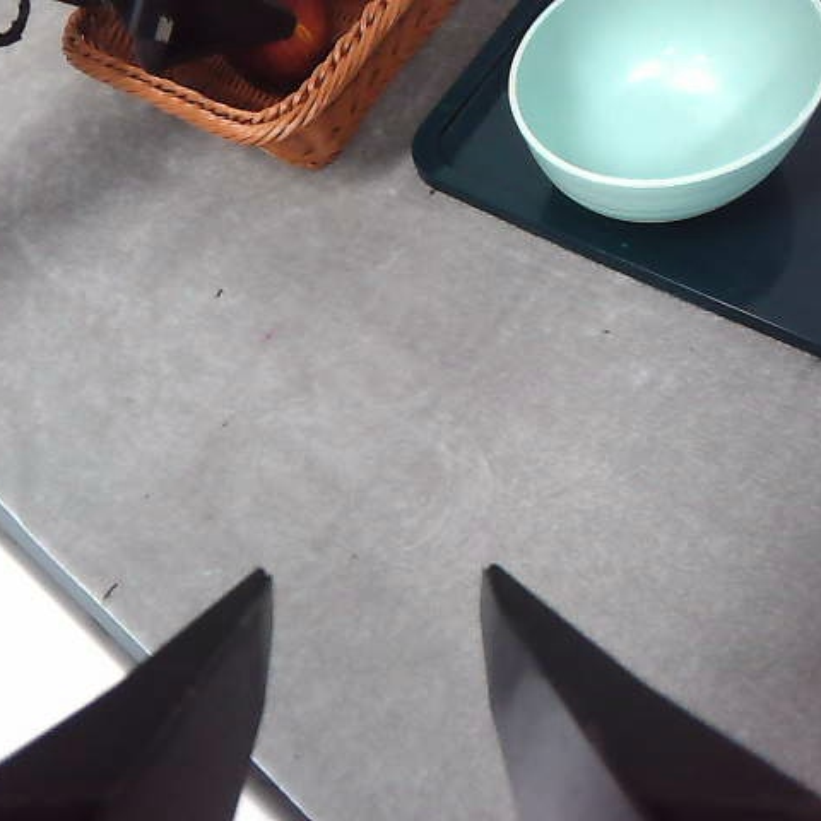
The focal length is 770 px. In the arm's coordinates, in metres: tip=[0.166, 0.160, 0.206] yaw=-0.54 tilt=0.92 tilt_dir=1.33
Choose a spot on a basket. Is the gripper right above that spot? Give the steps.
Basket: pixel (303, 127)
Where the gripper would land: (552, 722)
Offset right in the picture ≈ -0.079 m
Offset up in the picture ≈ 0.251 m
Picture right, in the arm's axes = (cos(yaw), sin(yaw)) = (cos(-0.54), sin(-0.54)) = (0.858, -0.514)
Picture up, in the arm's axes = (-sin(yaw), cos(yaw)) = (0.514, 0.858)
Move = offset right × picture right + offset up × picture up = -0.079 × (0.858, -0.514) + 0.251 × (0.514, 0.858) = (0.061, 0.256) m
New position = tip + move = (0.166, 0.160) + (0.061, 0.256) = (0.227, 0.416) m
Distance to move = √(0.061² + 0.256²) = 0.263 m
Lined up (within 0.02 m)? 0.263 ≥ 0.02, so no
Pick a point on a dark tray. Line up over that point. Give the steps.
Dark tray: pixel (801, 260)
Where the gripper would land: (552, 722)
Offset right in the picture ≈ 0.116 m
Offset up in the picture ≈ 0.170 m
Picture right, in the arm's axes = (cos(yaw), sin(yaw)) = (cos(-0.54), sin(-0.54)) = (0.858, -0.514)
Picture up, in the arm's axes = (-sin(yaw), cos(yaw)) = (0.514, 0.858)
Move = offset right × picture right + offset up × picture up = 0.116 × (0.858, -0.514) + 0.170 × (0.514, 0.858) = (0.187, 0.086) m
New position = tip + move = (0.166, 0.160) + (0.187, 0.086) = (0.353, 0.246) m
Distance to move = √(0.187² + 0.086²) = 0.206 m
Lined up already (within 0.02 m)? 0.206 ≥ 0.02, so no
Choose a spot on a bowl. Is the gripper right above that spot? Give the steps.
Bowl: pixel (657, 110)
Where the gripper would land: (552, 722)
Offset right in the picture ≈ 0.075 m
Offset up in the picture ≈ 0.260 m
Picture right, in the arm's axes = (cos(yaw), sin(yaw)) = (cos(-0.54), sin(-0.54)) = (0.858, -0.514)
Picture up, in the arm's axes = (-sin(yaw), cos(yaw)) = (0.514, 0.858)
Move = offset right × picture right + offset up × picture up = 0.075 × (0.858, -0.514) + 0.260 × (0.514, 0.858) = (0.198, 0.185) m
New position = tip + move = (0.166, 0.160) + (0.198, 0.185) = (0.364, 0.345) m
Distance to move = √(0.198² + 0.185²) = 0.271 m
Lined up (within 0.02 m)? 0.271 ≥ 0.02, so no
